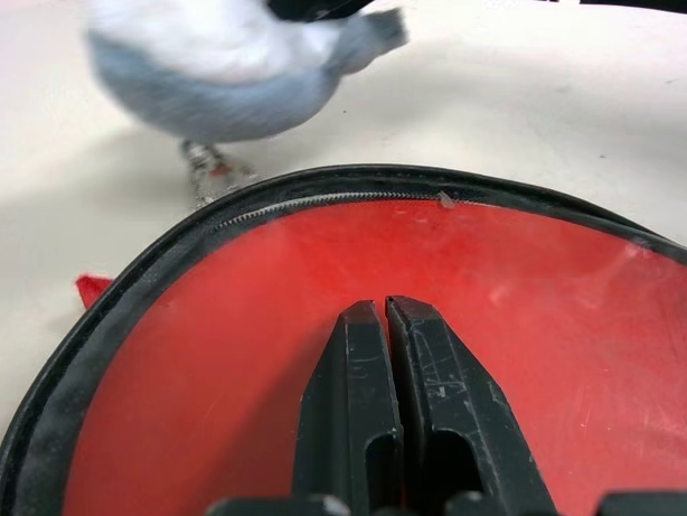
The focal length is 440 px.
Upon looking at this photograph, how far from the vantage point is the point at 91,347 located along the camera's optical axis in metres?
0.103

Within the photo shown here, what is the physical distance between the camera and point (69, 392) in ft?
0.314

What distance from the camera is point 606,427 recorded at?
9.9 cm

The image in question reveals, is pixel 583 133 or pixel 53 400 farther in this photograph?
pixel 583 133

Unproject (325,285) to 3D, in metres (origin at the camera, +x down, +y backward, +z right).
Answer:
(0.008, -0.122, -0.005)

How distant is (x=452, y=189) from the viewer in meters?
0.157

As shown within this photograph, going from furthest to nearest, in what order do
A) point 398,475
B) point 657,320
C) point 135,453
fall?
point 657,320 > point 135,453 > point 398,475

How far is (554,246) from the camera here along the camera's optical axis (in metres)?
0.142

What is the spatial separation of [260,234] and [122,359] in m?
0.052

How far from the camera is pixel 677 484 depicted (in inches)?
3.59

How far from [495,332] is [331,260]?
0.049 meters

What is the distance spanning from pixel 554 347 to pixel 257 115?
0.112 metres

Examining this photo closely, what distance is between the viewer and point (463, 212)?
151mm

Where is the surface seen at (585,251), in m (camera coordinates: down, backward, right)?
(-0.002, -0.141, 0.078)

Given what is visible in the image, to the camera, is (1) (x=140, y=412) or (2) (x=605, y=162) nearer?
(1) (x=140, y=412)

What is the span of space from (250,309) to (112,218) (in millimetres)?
86

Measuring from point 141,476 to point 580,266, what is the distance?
130 millimetres

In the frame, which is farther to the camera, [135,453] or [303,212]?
[303,212]

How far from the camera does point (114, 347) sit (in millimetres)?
103

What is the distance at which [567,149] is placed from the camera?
219mm

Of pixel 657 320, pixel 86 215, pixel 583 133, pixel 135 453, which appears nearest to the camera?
pixel 135 453

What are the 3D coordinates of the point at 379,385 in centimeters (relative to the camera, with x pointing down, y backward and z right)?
(1.9, -6.6, 0.5)
